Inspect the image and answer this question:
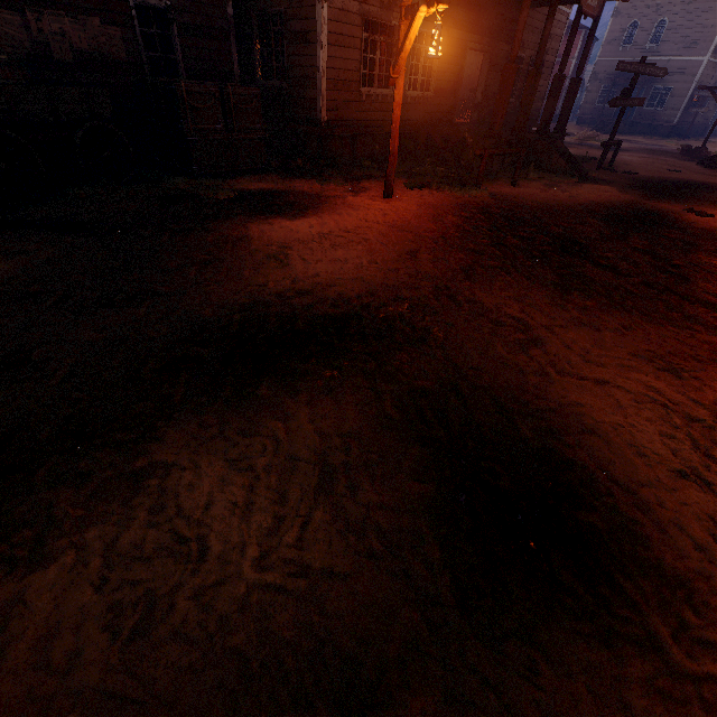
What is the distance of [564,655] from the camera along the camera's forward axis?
5.16 ft

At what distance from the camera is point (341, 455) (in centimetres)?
234

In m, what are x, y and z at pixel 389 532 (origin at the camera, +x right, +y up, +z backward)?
(0.17, -0.96, -1.98)

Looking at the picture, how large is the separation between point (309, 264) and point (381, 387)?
2.54m

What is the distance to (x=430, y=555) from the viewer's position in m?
1.88

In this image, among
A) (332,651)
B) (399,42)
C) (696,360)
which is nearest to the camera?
(332,651)

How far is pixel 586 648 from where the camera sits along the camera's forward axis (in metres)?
1.61

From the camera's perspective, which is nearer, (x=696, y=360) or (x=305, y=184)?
(x=696, y=360)

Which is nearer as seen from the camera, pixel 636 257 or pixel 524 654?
pixel 524 654

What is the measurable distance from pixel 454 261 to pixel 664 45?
38642 millimetres

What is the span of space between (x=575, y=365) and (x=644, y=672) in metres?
2.33

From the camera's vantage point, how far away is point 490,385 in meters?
3.02

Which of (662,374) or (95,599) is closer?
(95,599)

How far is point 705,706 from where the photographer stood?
1471mm

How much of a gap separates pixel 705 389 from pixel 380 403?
9.47ft

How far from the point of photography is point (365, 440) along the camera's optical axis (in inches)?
97.4

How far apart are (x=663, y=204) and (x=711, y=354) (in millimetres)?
8105

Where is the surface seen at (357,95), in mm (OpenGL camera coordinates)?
(-15, 7076, -9656)

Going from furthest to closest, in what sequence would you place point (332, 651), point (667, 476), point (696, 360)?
point (696, 360)
point (667, 476)
point (332, 651)

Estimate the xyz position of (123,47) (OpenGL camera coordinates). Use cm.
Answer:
(-528, 700, -807)

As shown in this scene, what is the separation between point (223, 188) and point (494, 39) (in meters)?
11.8

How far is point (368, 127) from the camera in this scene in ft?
34.0

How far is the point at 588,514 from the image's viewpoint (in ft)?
6.88
